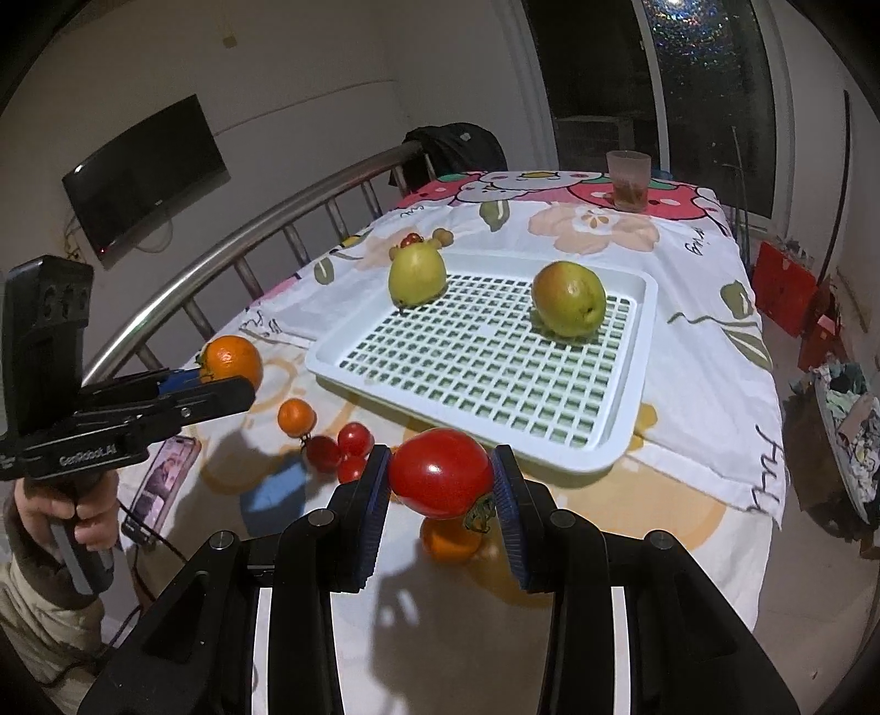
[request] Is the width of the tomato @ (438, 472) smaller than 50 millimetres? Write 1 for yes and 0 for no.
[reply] 1
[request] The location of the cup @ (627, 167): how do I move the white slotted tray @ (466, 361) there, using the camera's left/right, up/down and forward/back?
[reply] Right 309 millimetres, up 347 millimetres, forward 135 millimetres
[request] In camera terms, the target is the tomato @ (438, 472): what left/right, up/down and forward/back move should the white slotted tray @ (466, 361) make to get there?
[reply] Left 27 millimetres, down 37 millimetres, back 218 millimetres
